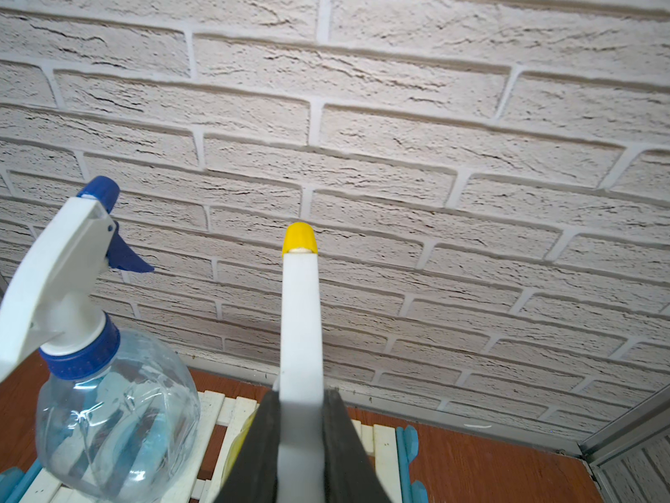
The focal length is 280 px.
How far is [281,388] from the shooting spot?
8.5 centimetres

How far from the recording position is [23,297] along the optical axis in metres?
0.10

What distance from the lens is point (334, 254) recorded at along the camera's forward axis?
396mm

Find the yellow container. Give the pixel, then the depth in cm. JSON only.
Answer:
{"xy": [300, 313], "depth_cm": 9.9}

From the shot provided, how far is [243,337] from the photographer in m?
0.52

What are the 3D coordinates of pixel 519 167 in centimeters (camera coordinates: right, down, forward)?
(18.9, -8.1, 31.6)

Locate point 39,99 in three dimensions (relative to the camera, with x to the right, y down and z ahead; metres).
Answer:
(-0.359, -0.172, 0.299)

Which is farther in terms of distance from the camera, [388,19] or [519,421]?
[519,421]

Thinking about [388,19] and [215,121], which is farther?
[215,121]

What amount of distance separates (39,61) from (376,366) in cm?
62.3

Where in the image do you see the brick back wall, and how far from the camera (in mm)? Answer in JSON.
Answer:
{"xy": [393, 174], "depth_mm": 327}

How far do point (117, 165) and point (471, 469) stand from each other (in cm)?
71.1

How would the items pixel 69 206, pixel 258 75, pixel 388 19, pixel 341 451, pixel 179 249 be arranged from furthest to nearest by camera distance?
1. pixel 179 249
2. pixel 258 75
3. pixel 388 19
4. pixel 69 206
5. pixel 341 451

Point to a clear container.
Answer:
(112,408)

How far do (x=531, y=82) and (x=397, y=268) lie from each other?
22.7 cm

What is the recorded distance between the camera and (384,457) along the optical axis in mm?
243

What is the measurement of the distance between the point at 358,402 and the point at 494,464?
0.796ft

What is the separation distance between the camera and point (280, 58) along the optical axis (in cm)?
26.8

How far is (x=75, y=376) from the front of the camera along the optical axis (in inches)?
5.29

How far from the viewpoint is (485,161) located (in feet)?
1.03
